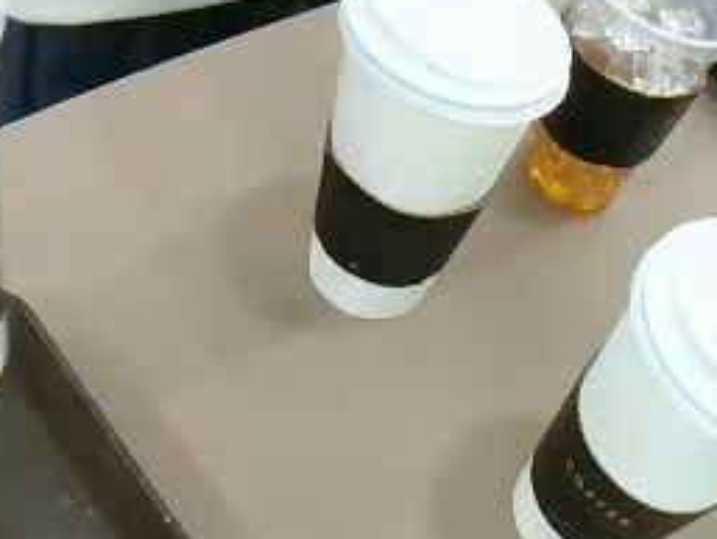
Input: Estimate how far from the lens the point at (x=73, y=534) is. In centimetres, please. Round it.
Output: 39 centimetres
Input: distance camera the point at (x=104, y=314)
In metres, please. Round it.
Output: 0.46 metres
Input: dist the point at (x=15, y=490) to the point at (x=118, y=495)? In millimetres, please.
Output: 46 millimetres
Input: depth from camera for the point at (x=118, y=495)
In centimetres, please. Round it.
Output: 39 centimetres
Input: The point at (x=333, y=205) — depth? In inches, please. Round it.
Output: 17 inches
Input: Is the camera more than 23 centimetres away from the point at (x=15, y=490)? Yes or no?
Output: Yes
